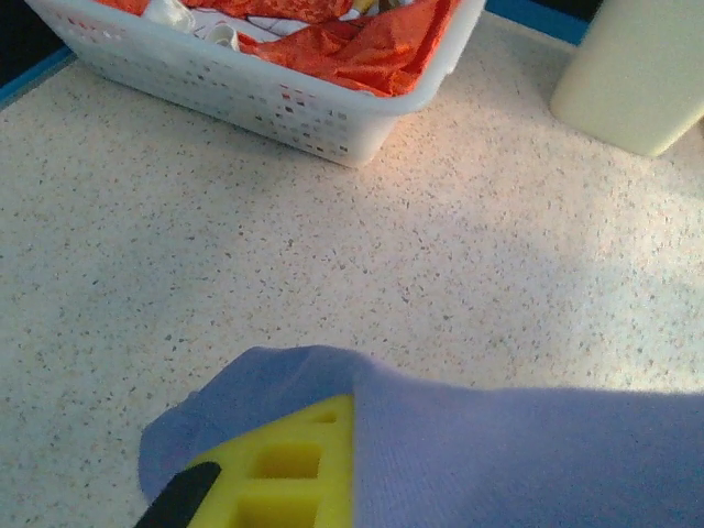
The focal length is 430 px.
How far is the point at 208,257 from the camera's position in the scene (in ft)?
1.032

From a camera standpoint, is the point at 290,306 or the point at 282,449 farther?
the point at 290,306

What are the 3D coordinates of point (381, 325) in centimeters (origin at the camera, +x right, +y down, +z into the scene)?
(2.0, 4.3, 30.1)

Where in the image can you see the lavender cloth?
(507, 452)

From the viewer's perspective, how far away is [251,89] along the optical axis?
0.987 ft

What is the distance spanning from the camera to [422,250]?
334 mm

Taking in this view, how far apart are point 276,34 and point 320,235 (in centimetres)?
17.8

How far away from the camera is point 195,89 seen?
1.105 ft

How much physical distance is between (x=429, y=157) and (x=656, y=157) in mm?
226

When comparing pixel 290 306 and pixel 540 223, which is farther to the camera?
pixel 540 223

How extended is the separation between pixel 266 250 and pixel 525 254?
0.666 feet

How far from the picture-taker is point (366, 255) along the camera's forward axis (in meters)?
0.328

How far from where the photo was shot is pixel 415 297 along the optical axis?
0.314 meters

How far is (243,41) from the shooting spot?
341 millimetres

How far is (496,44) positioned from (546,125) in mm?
127

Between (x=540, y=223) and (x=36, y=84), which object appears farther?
(x=36, y=84)

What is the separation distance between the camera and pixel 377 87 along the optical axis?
1.032ft

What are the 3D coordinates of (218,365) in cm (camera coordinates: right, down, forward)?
(-8.6, 6.6, 27.7)
